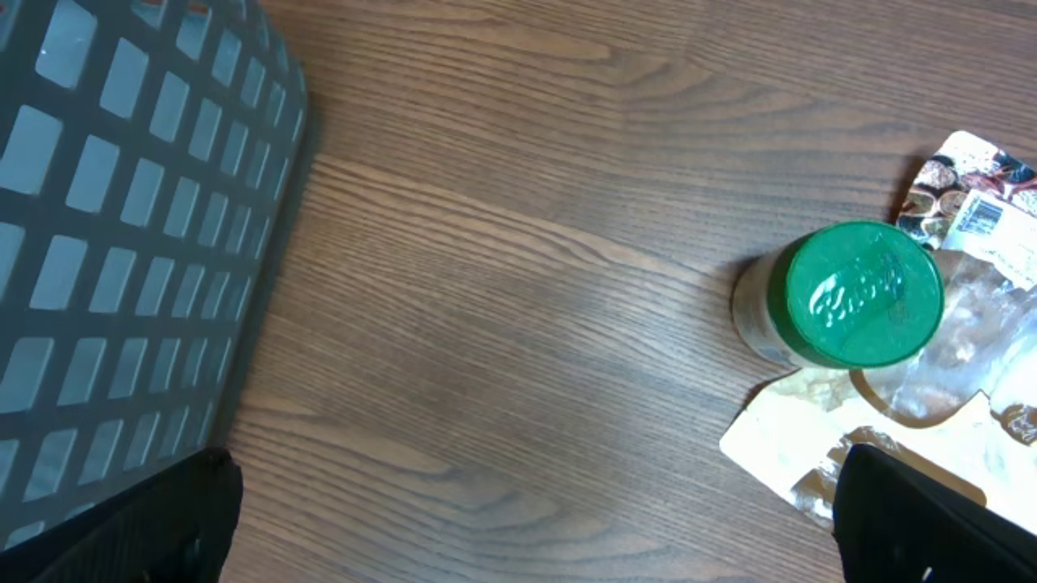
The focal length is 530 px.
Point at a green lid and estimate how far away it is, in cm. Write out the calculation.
Pixel: (854, 289)
Edge pixels: (856, 222), (856, 366)
Size in the image = 366 - 222 = 144 px
True size: about 6.3 cm
Distance = focal length * true size / size in the image = 530 * 6.3 / 144 = 23.2 cm
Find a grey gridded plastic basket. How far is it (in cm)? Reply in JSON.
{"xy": [153, 86], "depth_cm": 19.5}
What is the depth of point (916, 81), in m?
0.318
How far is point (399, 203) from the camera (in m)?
0.343
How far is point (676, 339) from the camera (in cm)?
31.5
